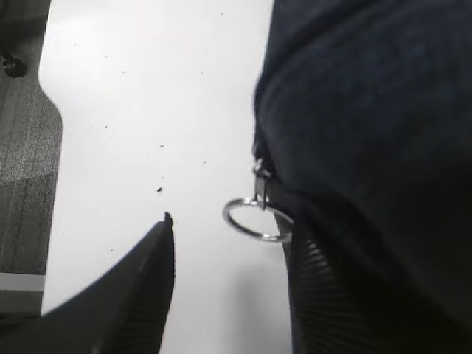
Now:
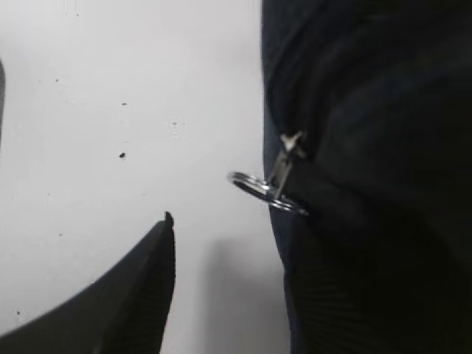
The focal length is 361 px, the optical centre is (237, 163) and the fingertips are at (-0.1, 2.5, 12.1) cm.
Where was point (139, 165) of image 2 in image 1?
[172, 198]
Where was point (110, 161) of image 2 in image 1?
[149, 195]
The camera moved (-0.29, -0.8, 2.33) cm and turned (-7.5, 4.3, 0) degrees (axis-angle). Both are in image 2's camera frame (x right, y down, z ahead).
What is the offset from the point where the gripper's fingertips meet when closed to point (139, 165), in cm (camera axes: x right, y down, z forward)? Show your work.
In image 1: (172, 198)
Lens distortion: small
With the camera's turn undone = (172, 198) rotated by (7.5, -4.3, 0) degrees = (144, 151)
Parallax in y = 151 - 165 = -14 px
Pixels from centre = 151 - 163 = -12 px
Depth = (focal length × move down - pixels from centre × move ahead) / parallax = (361 × (-0.8) - (-12) × 2.33) / (-14) = (-288.8 - (-27.96)) / (-14) = -260.84 / (-14) = 18.6 cm
Right of the camera = (x - centre x) × depth / focal length = (139 - 237) × 18.6 / 361 = -5.0 cm
Down from the camera = (y - centre y) × depth / focal length = (165 - 163) × 18.6 / 361 = 0.1 cm
Offset = (right, down, depth) - fingertips = (-5.0, 0.1, 18.6) - (-0.1, 2.5, 12.1) = (-4.9, -2.4, 6.5) cm
Between the fingers? no
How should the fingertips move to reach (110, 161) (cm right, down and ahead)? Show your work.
In image 1: (149, 195)
Lens distortion: small
With the camera's turn undone = (149, 195) rotated by (7.5, -4.3, 0) degrees = (120, 148)
Parallax in y = 148 - 161 = -13 px
Pixels from centre = 148 - 163 = -15 px
Depth = (focal length × move down - pixels from centre × move ahead) / parallax = (361 × (-0.8) - (-15) × 2.33) / (-13) = (-288.8 - (-34.95)) / (-13) = -253.85 / (-13) = 19.5 cm
Right of the camera = (x - centre x) × depth / focal length = (110 - 237) × 19.5 / 361 = -6.9 cm
Down from the camera = (y - centre y) × depth / focal length = (161 - 163) × 19.5 / 361 = -0.1 cm
Offset = (right, down, depth) - fingertips = (-6.9, -0.1, 19.5) - (-0.1, 2.5, 12.1) = (-6.8, -2.6, 7.4) cm
Between the fingers? no
